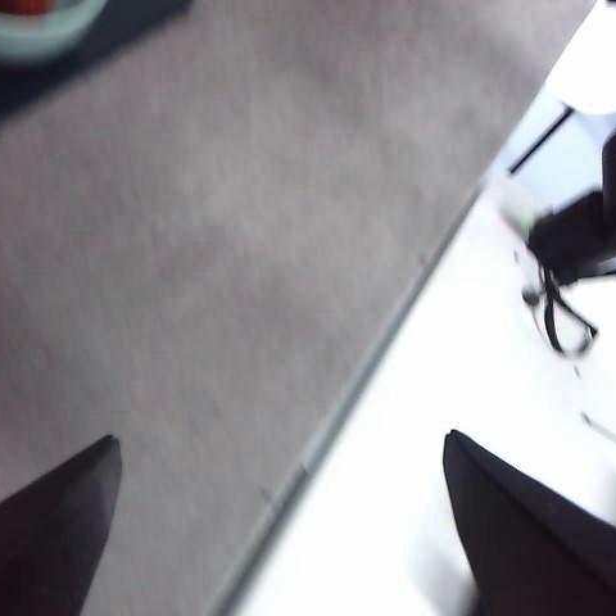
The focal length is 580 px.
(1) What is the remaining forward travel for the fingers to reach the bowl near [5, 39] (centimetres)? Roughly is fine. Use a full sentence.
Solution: The axial distance from the jaws to the bowl near [5, 39] is 24 centimetres.
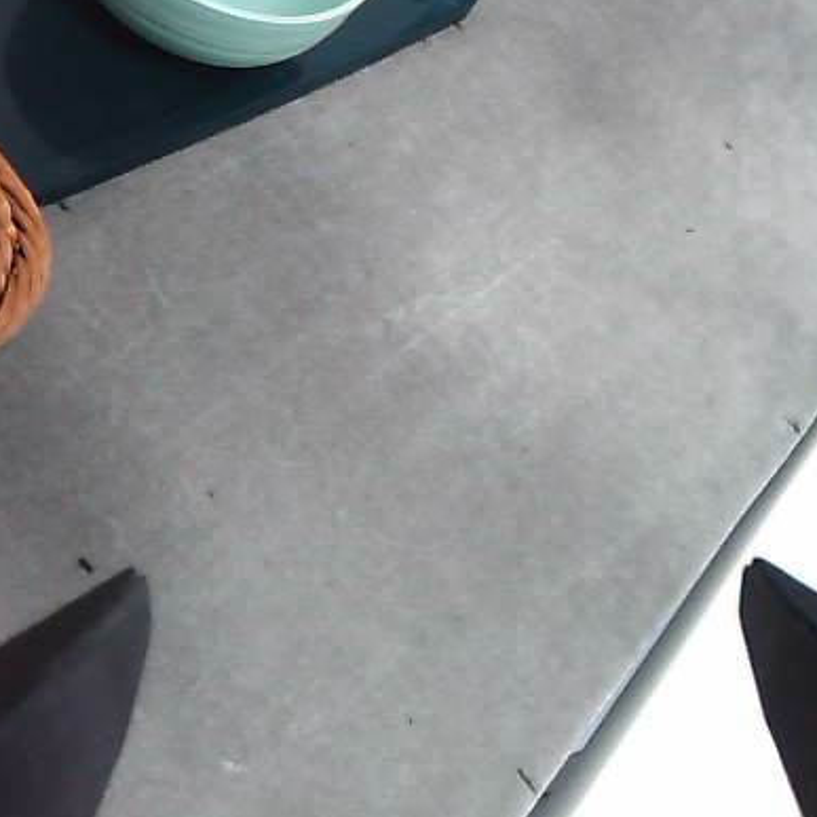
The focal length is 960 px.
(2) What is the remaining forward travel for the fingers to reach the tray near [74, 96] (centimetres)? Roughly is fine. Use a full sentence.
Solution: The axial distance from the jaws to the tray near [74, 96] is 25 centimetres.
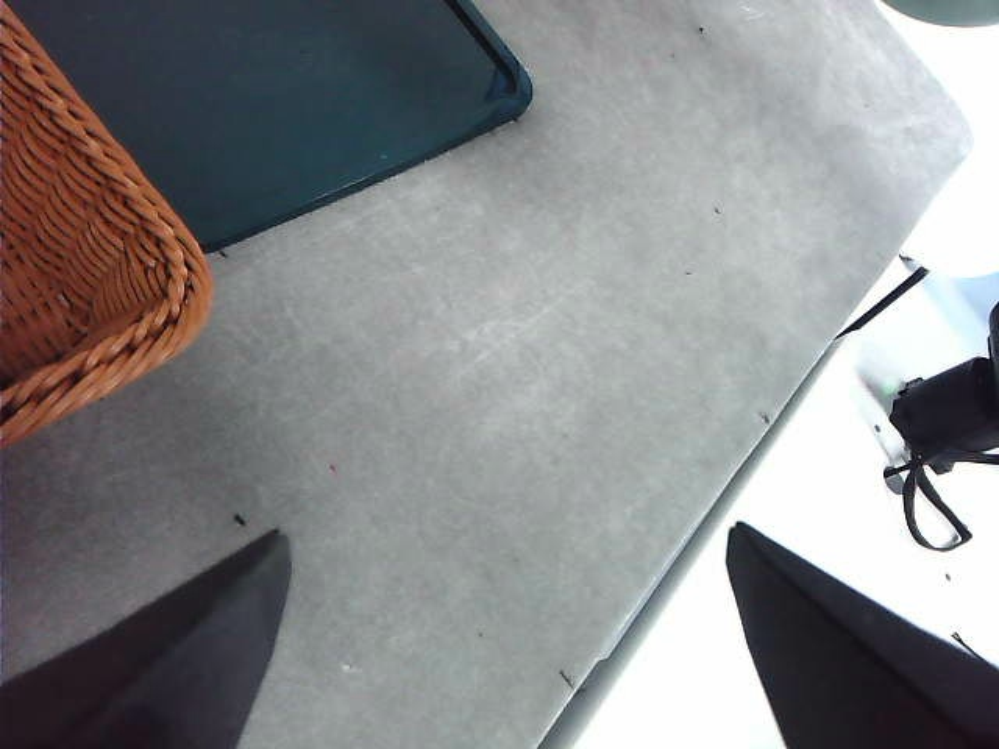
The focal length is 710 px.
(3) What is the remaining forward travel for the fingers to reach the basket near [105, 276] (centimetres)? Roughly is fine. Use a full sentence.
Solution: The axial distance from the jaws to the basket near [105, 276] is 16 centimetres.
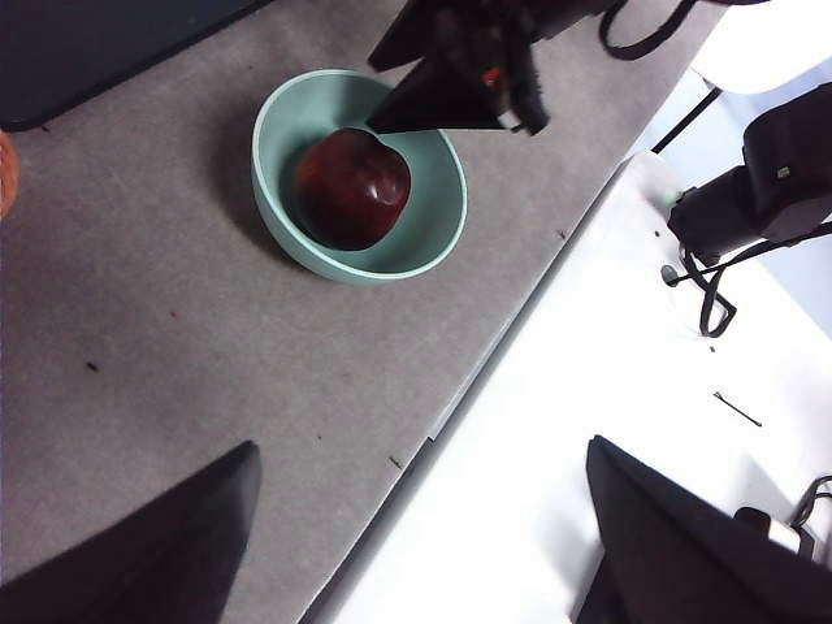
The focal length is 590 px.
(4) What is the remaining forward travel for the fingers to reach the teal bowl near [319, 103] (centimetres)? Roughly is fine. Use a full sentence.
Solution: The axial distance from the jaws to the teal bowl near [319, 103] is 25 centimetres.
